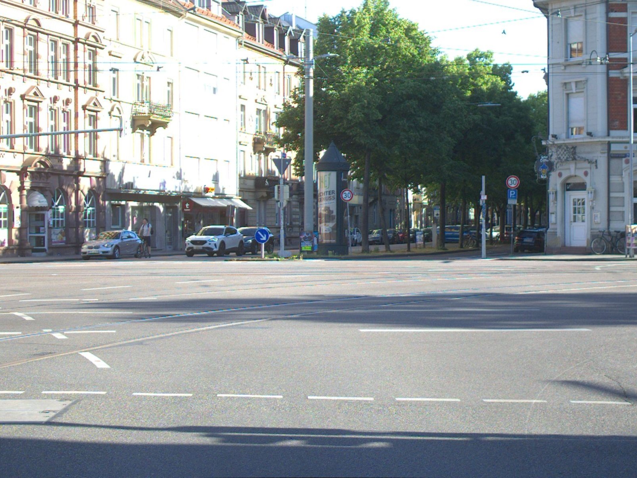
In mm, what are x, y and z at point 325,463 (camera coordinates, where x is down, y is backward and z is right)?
(1344, -8230, 40)

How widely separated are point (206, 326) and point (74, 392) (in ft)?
21.4

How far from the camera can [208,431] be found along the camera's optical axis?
9.28m

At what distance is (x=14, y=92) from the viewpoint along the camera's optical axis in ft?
216

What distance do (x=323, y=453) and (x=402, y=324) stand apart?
9430mm

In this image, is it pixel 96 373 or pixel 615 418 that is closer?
pixel 615 418

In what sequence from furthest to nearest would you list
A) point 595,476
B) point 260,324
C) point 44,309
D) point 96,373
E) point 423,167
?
point 423,167 > point 44,309 > point 260,324 > point 96,373 > point 595,476

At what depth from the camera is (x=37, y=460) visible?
814cm

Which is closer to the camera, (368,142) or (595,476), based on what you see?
(595,476)

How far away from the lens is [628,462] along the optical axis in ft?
27.7

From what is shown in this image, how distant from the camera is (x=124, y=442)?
28.7 feet

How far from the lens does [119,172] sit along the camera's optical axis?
76.3 metres

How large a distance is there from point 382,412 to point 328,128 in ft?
192

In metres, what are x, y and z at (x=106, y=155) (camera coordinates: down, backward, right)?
(-4.57, -75.28, -11.70)

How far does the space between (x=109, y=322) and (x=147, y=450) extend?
9440 millimetres

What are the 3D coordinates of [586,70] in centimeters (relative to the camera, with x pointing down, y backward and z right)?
(-721, -5882, 1154)

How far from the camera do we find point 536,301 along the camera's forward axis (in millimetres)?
22589

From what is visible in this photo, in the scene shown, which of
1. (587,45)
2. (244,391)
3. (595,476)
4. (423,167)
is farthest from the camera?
(423,167)

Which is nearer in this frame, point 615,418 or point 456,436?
point 456,436

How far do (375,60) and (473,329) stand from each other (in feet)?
169

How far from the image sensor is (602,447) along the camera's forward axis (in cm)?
905

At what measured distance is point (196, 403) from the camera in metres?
10.5

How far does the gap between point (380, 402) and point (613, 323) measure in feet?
27.7
